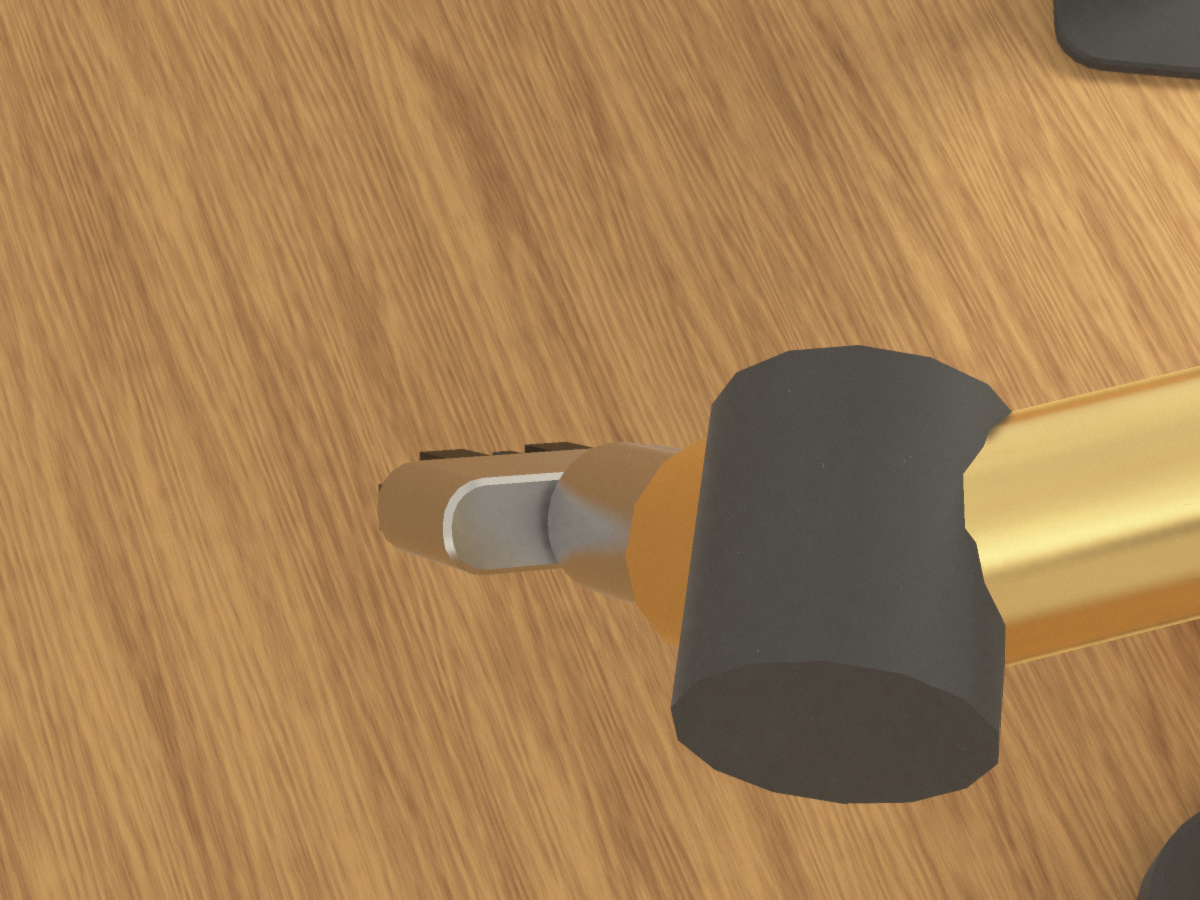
How far back from point x=160, y=665 is point x=1162, y=34 along the optical axis? ~0.23 m
Point x=566, y=320 is how far from the camera? ~1.41 m
Tell me how far into the scene point x=1096, y=45 sits, measured from the camera. ~1.52 m
what is distance of point x=1188, y=5 to the camera ~1.54 m
